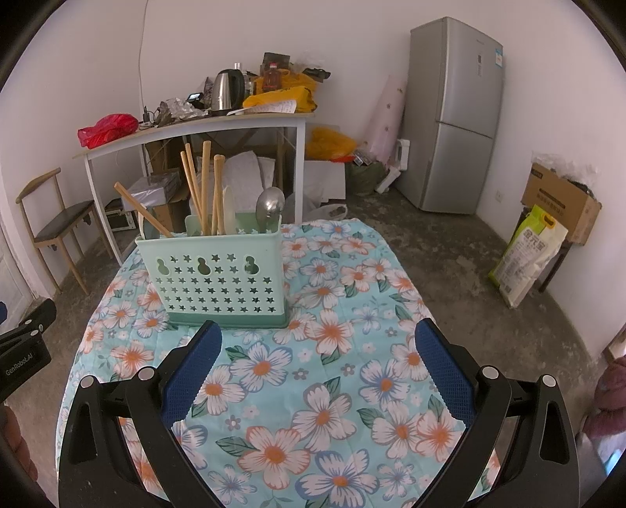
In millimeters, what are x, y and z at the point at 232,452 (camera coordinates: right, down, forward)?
(-86, 192, 165)

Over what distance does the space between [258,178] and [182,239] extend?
4.089ft

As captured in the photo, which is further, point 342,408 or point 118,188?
point 342,408

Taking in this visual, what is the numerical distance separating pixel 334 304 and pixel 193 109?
3.381 ft

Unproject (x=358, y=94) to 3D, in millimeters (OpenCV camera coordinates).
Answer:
(319, -1368, 1672)

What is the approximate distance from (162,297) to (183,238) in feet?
0.357

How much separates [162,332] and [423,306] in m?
0.401

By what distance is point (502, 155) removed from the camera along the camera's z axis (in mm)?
1403

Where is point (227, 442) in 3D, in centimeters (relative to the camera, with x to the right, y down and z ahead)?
(-9.2, 18.5, 17.4)

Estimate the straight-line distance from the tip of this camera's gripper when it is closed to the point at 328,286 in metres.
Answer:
0.235

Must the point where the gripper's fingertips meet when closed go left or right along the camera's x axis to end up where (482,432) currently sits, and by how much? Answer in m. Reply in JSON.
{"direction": "right", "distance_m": 0.042}

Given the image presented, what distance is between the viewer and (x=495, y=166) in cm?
150.3

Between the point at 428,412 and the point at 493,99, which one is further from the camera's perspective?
the point at 493,99

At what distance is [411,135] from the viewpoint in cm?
167.4

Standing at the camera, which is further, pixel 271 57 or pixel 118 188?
pixel 271 57

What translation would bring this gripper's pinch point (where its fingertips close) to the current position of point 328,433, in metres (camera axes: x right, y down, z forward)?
(0.007, 0.139, 0.063)

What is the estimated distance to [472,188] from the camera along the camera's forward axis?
5.381ft

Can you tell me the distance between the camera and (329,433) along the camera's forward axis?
0.630 ft

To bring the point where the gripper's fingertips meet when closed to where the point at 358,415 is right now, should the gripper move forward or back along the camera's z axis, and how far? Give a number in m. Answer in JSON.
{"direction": "forward", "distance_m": 0.082}

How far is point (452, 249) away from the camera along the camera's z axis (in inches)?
54.41

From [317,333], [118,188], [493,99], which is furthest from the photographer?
[493,99]

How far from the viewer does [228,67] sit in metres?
1.414

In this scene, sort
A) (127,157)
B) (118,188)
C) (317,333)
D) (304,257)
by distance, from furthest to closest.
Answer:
(127,157) → (304,257) → (317,333) → (118,188)

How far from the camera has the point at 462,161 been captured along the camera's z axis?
1481 millimetres

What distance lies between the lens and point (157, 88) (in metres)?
1.393

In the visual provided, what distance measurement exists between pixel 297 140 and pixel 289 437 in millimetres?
840

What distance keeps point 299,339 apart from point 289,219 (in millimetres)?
1114
